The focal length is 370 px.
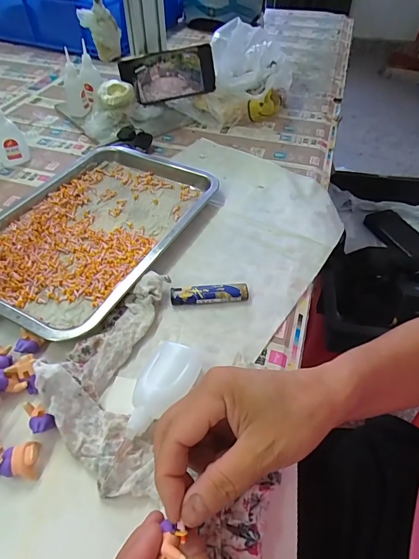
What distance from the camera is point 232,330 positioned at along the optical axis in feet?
1.184

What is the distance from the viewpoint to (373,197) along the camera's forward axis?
82.8 centimetres

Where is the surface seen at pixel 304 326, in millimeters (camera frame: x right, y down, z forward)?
(97, 49, 377)

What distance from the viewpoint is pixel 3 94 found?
2.375 ft

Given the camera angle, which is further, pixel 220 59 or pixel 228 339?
pixel 220 59

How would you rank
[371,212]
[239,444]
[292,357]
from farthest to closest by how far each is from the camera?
[371,212] > [292,357] > [239,444]

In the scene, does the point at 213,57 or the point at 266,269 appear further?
the point at 213,57

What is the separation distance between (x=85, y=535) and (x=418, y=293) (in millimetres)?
582

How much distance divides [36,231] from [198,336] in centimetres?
24.4

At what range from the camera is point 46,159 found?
0.573m

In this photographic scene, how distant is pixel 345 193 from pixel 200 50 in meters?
0.416

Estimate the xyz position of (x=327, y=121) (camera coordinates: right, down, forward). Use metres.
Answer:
(0.216, -0.289, 0.670)

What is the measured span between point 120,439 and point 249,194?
1.181ft

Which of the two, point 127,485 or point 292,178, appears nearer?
point 127,485

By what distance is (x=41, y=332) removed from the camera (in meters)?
0.335

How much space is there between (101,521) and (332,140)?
2.058 ft

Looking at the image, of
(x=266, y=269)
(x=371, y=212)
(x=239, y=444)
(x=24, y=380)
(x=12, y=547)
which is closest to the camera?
(x=239, y=444)

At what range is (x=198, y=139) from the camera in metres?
0.620

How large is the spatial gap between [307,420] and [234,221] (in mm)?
304

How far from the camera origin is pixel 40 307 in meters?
0.377

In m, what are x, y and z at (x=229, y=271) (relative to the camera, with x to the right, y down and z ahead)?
(0.023, -0.009, 0.419)

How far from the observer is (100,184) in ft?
1.714

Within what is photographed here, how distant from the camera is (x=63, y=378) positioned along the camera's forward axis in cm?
29.0
